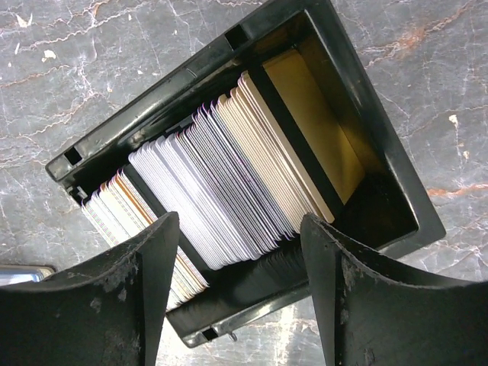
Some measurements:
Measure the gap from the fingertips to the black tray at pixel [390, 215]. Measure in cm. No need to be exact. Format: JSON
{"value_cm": 7}
